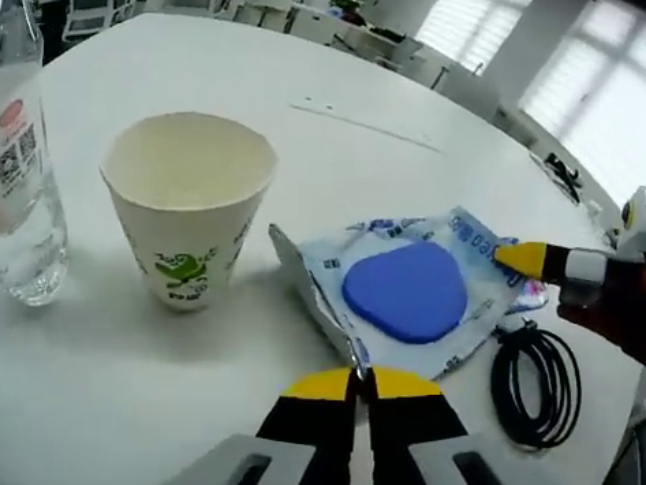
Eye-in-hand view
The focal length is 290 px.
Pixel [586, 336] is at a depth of 27.5 centimeters.
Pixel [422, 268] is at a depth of 20.7 centimeters.
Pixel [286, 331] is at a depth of 15.8 centimeters.
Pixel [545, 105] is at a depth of 188.8 centimeters.
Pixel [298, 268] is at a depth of 15.9 centimeters.
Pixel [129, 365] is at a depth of 11.0 centimeters.
